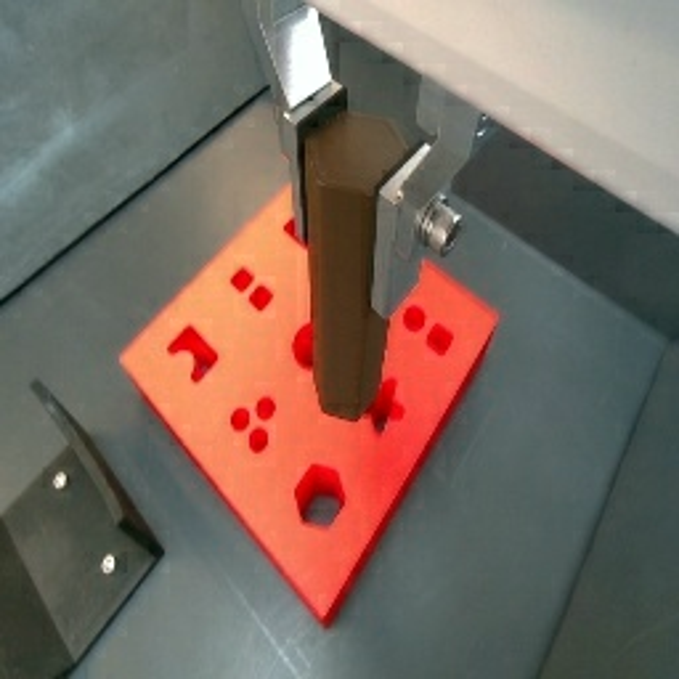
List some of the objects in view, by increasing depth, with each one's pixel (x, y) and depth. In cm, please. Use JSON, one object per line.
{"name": "black metal bracket", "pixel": [75, 547], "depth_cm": 32.0}
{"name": "red board with holes", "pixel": [226, 364], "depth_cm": 33.6}

